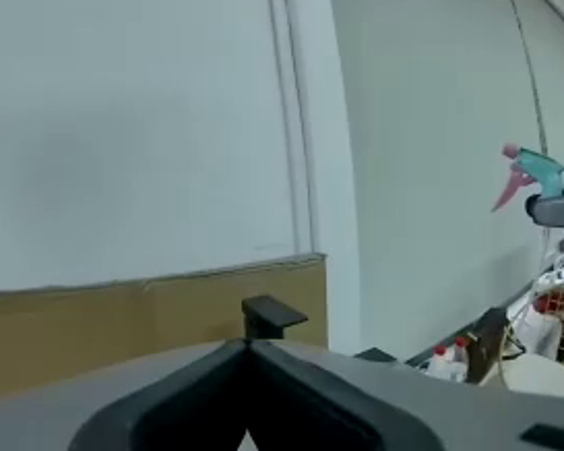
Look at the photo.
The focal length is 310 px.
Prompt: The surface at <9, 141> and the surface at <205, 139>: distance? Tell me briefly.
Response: Roughly 30.4 centimetres.

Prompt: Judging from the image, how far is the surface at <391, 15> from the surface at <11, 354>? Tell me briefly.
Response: I'd say 135.6 centimetres.

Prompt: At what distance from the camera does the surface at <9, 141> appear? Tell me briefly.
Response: It's roughly 33.6 centimetres from the lens.

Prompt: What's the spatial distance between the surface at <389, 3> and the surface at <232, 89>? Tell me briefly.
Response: Approximately 85.0 centimetres.

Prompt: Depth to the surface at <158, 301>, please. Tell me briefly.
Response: About 44.2 centimetres from the camera.

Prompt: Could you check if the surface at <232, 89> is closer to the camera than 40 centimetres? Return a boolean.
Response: False

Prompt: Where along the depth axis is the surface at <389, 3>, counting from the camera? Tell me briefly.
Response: About 93.2 centimetres from the camera.

